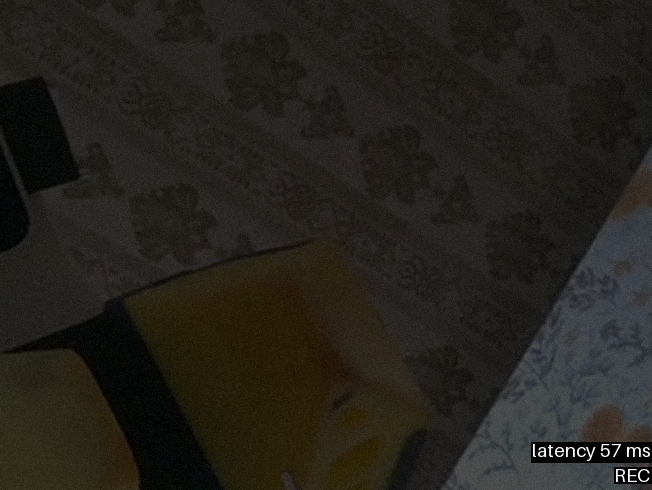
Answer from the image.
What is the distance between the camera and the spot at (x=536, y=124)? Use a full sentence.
By my estimate, the spot at (x=536, y=124) is 75.9 centimeters from the camera.
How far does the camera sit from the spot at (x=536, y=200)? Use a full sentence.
The camera is separated from the spot at (x=536, y=200) by 76.5 centimeters.
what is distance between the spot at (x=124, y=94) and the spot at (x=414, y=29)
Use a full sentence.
The vector from the spot at (x=124, y=94) to the spot at (x=414, y=29) has a length of 24.4 centimeters.
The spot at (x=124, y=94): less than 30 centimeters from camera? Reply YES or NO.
NO.
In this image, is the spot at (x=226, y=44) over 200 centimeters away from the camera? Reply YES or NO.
NO.
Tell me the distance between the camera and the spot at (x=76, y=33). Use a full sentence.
Relative to the camera, the spot at (x=76, y=33) sits at a depth of 67.1 centimeters.
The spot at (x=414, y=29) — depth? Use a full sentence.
The range from the camera to the spot at (x=414, y=29) is 72.8 centimeters.
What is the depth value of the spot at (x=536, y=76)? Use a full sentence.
Measured from the camera, the spot at (x=536, y=76) is 75.5 centimeters away.
